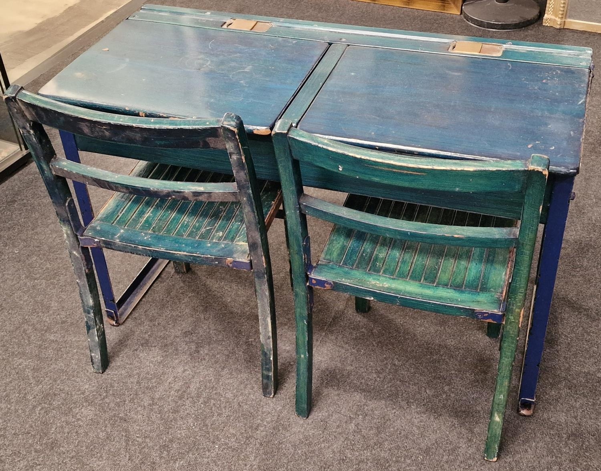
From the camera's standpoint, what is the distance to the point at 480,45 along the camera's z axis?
5.45 ft

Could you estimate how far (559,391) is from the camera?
169 centimetres

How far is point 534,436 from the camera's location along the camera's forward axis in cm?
160

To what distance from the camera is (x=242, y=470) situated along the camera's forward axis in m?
1.57

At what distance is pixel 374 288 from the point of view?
1396mm

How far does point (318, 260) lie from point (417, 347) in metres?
0.52

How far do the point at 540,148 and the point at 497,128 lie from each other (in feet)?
0.36

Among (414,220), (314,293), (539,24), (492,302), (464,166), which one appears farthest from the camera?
(539,24)

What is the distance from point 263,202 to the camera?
1610mm

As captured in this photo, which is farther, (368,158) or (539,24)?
(539,24)

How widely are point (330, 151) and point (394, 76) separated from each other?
51 centimetres

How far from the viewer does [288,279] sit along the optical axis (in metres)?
2.05

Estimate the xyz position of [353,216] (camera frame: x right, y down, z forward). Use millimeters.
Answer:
(100, -35, 1269)

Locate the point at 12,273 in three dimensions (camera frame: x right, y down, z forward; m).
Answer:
(-0.92, 0.12, 2.13)

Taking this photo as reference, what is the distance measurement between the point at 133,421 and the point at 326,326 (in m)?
0.58

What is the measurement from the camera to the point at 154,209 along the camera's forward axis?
1.64 metres

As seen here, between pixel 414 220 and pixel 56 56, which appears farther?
pixel 56 56

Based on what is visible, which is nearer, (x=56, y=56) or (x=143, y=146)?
(x=143, y=146)

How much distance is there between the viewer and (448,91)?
1489mm

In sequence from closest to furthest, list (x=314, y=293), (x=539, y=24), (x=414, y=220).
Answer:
(x=414, y=220) < (x=314, y=293) < (x=539, y=24)

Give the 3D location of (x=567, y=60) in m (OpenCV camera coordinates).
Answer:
(0.62, -0.41, 1.56)

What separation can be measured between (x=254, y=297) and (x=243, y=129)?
0.86 metres

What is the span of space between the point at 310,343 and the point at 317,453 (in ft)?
0.88
